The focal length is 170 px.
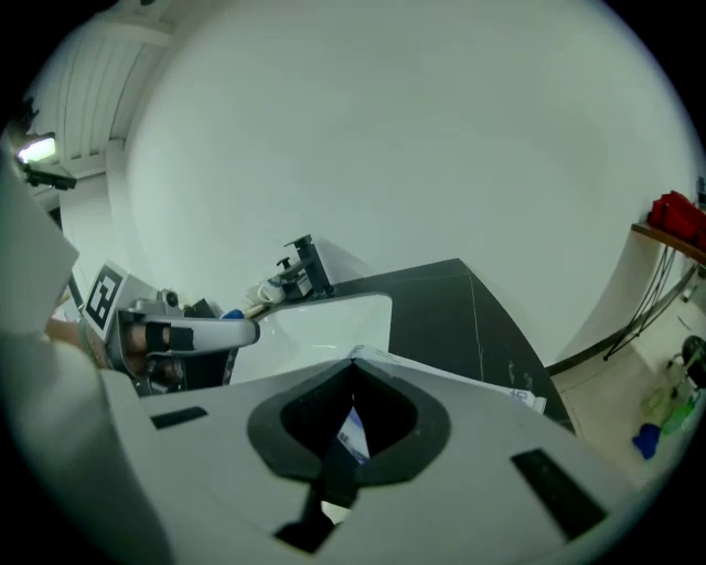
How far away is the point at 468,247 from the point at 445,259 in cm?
7.2

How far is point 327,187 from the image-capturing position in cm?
42.1

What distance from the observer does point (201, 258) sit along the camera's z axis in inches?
27.11

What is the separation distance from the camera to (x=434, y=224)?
0.396 meters

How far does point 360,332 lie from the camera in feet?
1.438

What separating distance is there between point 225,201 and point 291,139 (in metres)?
0.355

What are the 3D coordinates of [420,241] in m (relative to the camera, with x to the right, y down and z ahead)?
(0.180, -0.106, 0.423)

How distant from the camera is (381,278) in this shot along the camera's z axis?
1.531ft

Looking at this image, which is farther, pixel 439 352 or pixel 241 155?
pixel 241 155

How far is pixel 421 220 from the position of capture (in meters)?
0.400

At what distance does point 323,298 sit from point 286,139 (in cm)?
48.7

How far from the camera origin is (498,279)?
0.400 meters

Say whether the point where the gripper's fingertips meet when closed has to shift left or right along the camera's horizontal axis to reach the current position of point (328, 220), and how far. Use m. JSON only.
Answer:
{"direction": "left", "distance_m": 0.066}

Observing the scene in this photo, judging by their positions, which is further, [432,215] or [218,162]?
[218,162]

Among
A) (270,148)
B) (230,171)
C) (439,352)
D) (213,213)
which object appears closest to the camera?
(439,352)

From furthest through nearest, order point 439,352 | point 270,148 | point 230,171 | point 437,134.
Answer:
point 230,171, point 270,148, point 437,134, point 439,352

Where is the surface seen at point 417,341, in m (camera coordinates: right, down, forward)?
(0.094, 0.089, 0.228)

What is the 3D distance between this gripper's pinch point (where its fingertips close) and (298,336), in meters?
0.469

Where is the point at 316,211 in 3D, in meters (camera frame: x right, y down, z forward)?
(-0.109, -0.201, 0.457)

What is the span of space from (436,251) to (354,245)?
229 millimetres

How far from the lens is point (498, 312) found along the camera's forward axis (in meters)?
0.203

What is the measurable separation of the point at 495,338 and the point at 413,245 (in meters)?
0.313

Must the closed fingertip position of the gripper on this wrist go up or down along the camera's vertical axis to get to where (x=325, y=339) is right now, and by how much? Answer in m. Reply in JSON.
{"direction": "down", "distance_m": 0.126}

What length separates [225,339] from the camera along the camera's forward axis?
0.382 ft

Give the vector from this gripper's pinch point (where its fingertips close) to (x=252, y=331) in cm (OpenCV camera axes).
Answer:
(-8.2, -0.8, 2.3)

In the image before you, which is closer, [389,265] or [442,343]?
[442,343]

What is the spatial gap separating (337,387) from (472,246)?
475 millimetres
